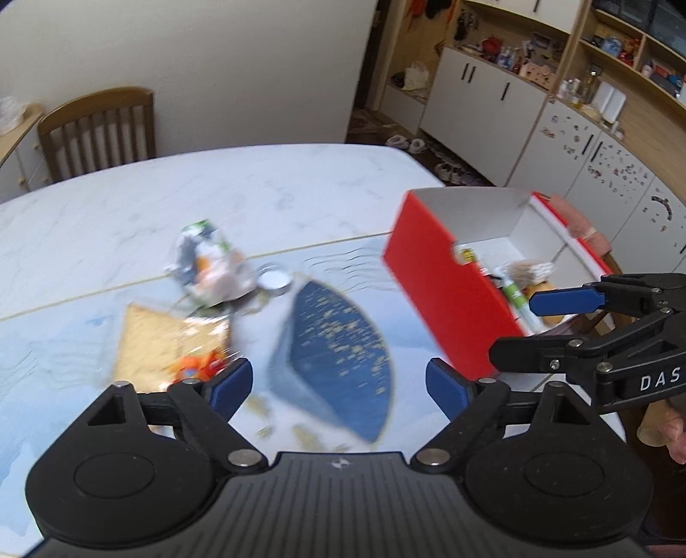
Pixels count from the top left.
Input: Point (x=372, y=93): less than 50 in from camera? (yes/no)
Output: No
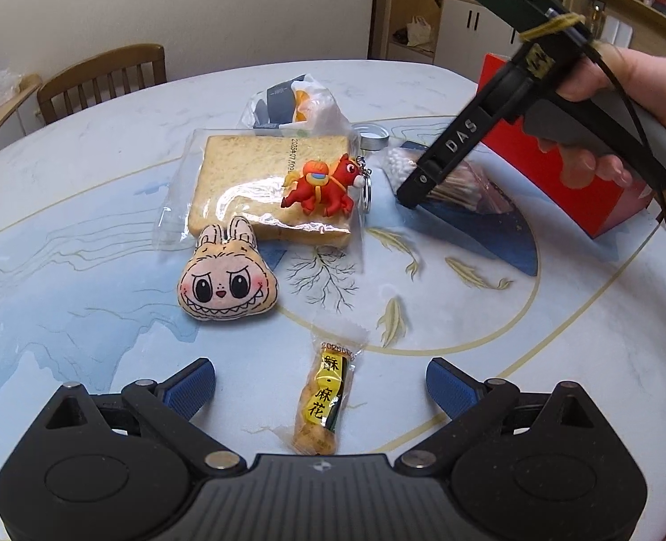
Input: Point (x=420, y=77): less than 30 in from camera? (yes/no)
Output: Yes
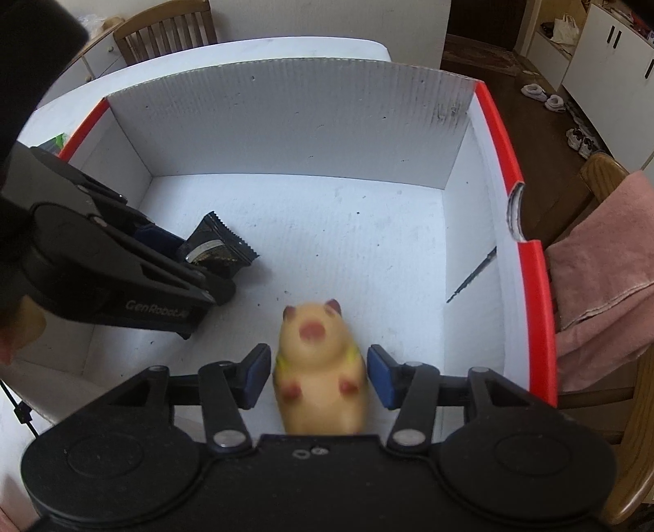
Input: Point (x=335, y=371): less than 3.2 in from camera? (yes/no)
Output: No
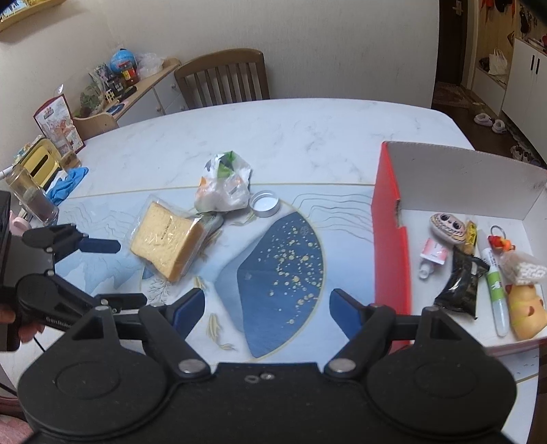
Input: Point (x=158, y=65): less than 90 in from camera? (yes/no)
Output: Yes
